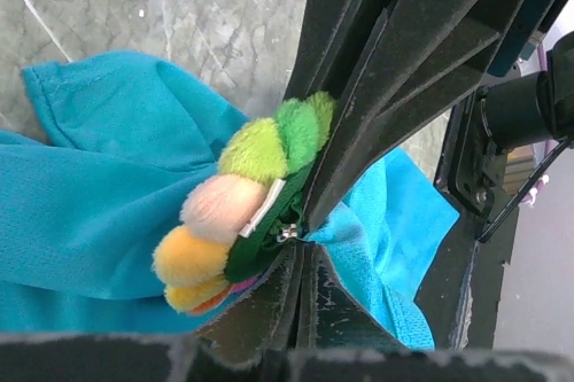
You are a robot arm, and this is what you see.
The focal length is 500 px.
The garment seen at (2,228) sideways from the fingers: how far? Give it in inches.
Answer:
left: 4.0 in
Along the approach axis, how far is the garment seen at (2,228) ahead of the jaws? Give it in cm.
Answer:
~1.3 cm
